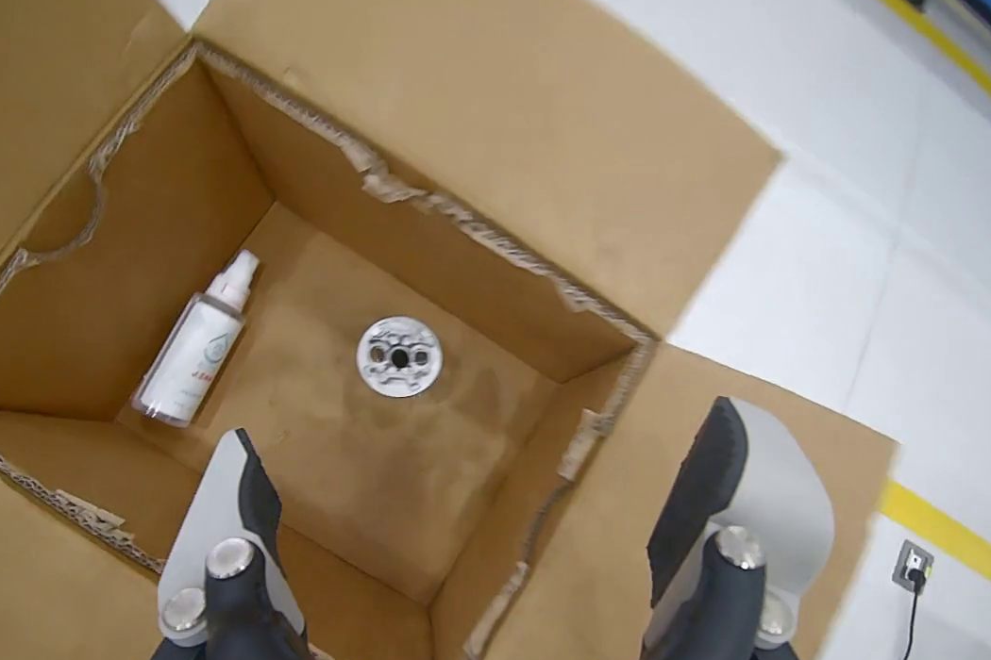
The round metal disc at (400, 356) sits 0.33 metres from the camera.
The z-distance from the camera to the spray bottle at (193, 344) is 0.32 metres.
